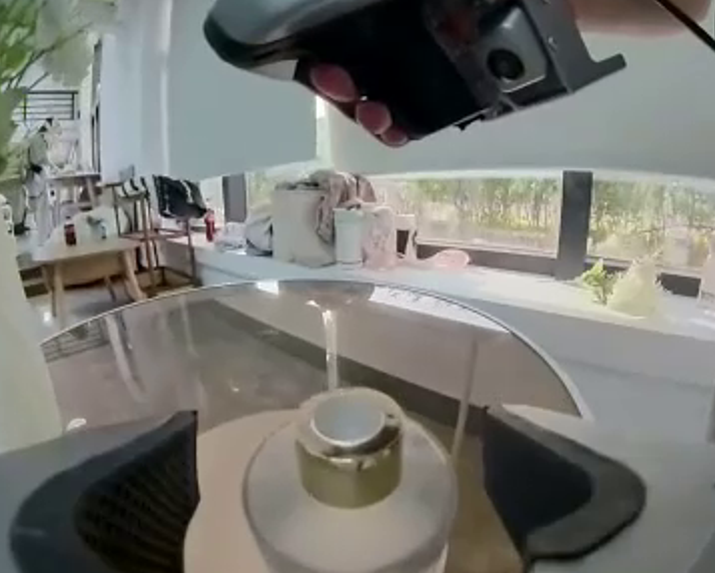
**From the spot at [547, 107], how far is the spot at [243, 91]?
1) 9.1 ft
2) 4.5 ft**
2)

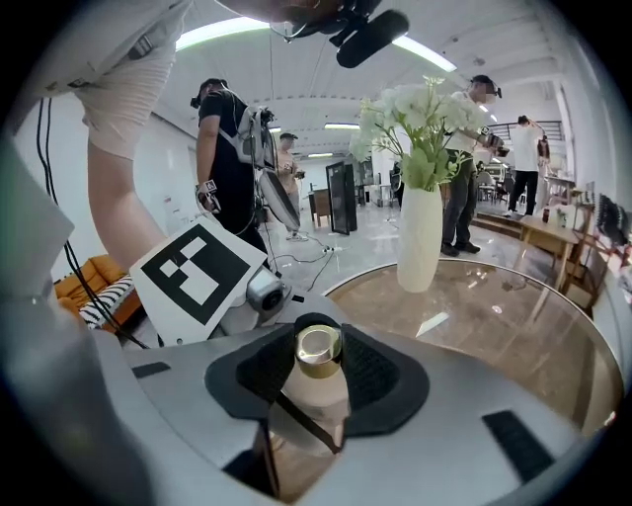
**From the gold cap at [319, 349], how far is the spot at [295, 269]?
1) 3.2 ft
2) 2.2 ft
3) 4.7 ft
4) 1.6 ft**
3)

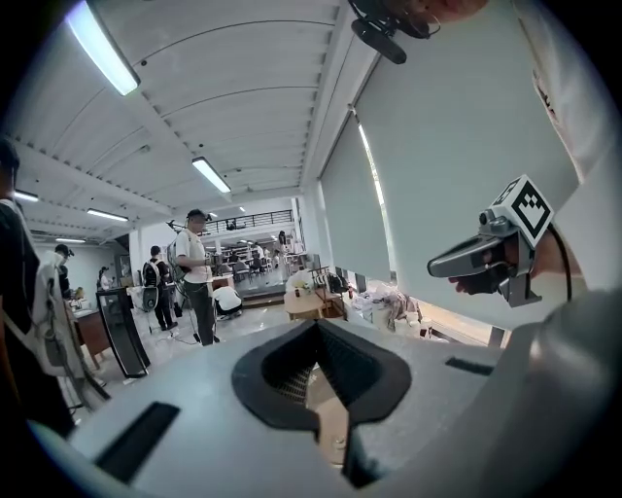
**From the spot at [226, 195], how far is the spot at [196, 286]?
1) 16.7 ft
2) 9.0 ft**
2)

